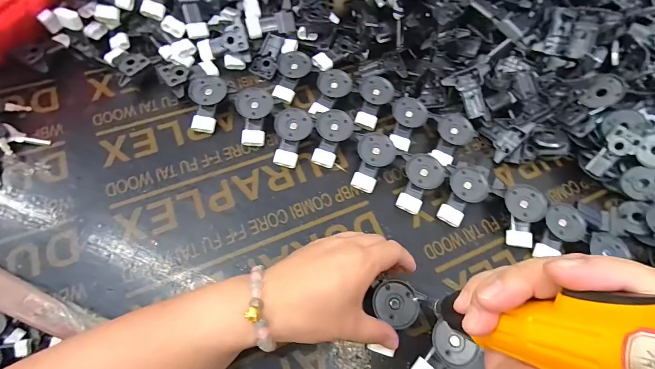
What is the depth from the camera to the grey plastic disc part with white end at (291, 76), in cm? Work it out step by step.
Edge pixels: (302, 51), (274, 97)
Actual size across the line of sight ≈ 7.0 cm
Size in pixels = √((302 − 274)² + (97 − 51)²) = 54 px
Focal length ≈ 330 px
Distance = focal length × actual size ÷ size in pixels = 330 × 7.0 ÷ 54 = 42.8 cm
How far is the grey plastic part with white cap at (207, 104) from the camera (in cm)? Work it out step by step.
Edge pixels: (207, 75), (207, 133)
Actual size across the line of sight ≈ 7.1 cm
Size in pixels = 133 − 75 = 58 px
Distance = focal length × actual size ÷ size in pixels = 330 × 7.1 ÷ 58 = 40.4 cm
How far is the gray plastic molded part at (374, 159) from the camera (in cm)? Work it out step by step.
Edge pixels: (386, 135), (352, 186)
Actual size across the line of sight ≈ 7.2 cm
Size in pixels = √((386 − 352)² + (186 − 135)²) = 61 px
Distance = focal length × actual size ÷ size in pixels = 330 × 7.2 ÷ 61 = 39.0 cm
